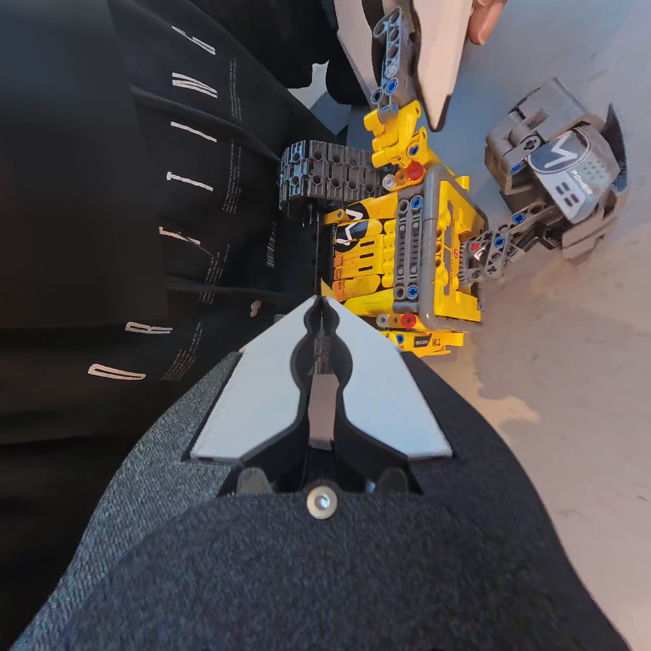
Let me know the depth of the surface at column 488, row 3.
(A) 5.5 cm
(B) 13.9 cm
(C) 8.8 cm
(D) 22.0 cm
(B) 13.9 cm
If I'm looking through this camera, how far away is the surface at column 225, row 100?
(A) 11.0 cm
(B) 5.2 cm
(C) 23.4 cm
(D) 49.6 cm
(C) 23.4 cm
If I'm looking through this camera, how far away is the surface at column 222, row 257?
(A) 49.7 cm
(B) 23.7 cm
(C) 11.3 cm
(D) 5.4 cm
(B) 23.7 cm
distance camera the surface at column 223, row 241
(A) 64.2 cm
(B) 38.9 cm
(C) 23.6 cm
(C) 23.6 cm
